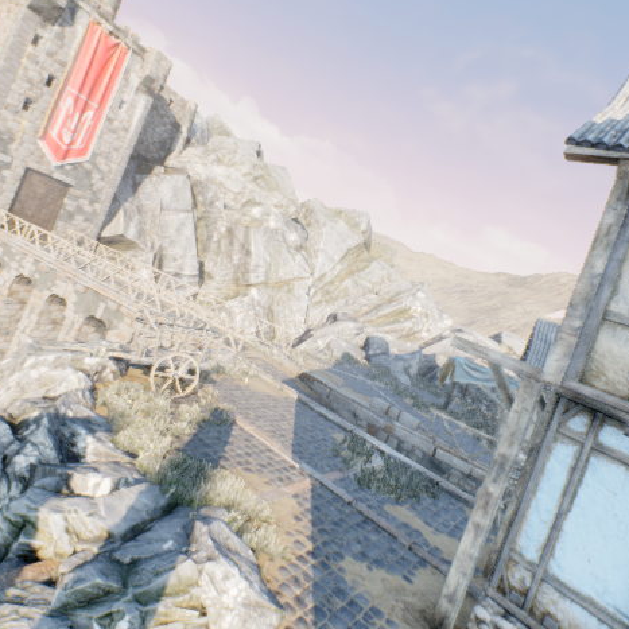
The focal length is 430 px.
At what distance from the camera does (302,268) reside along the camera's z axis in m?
38.0

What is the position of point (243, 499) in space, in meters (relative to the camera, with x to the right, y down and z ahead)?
(-1.18, 3.03, 7.58)

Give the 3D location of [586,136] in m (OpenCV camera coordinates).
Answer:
(3.56, -2.34, 5.33)

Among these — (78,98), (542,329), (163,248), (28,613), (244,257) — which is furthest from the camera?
(244,257)

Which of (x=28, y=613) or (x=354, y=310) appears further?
(x=354, y=310)

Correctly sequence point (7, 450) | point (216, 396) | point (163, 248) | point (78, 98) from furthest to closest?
point (163, 248), point (78, 98), point (216, 396), point (7, 450)

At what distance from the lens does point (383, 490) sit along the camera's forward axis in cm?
1048

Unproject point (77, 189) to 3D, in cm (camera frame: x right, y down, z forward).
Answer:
(-1553, -835, 2800)

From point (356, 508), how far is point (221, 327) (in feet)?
46.7

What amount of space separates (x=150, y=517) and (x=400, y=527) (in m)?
5.31

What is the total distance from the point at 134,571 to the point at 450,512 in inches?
327

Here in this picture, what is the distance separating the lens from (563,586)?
5.67 metres

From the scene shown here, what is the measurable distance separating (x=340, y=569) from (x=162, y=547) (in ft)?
9.86

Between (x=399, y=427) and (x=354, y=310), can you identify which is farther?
(x=354, y=310)

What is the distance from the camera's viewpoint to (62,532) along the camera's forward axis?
5505 mm

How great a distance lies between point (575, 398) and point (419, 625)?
13.3 feet

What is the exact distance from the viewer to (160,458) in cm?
802

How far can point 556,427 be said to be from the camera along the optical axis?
594 centimetres

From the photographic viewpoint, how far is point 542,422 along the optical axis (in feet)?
27.9

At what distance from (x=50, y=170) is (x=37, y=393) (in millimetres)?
22713

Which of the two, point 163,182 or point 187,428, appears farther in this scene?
point 163,182

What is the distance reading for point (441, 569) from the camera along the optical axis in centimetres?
830

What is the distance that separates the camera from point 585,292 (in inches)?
216
